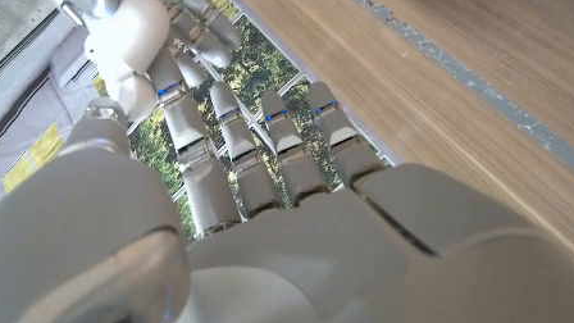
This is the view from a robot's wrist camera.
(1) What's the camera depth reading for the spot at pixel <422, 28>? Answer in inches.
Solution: 9.7
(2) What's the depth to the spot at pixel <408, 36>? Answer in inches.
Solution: 10.5
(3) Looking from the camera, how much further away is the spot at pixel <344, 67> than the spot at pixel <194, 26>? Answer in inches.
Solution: 8.5
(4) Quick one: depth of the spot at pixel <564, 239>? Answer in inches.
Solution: 12.0
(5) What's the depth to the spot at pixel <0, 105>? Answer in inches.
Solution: 29.5
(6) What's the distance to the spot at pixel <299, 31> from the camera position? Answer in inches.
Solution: 18.1
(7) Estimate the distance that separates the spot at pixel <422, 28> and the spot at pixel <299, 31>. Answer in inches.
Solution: 9.9
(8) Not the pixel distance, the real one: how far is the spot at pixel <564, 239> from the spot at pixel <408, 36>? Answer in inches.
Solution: 8.4
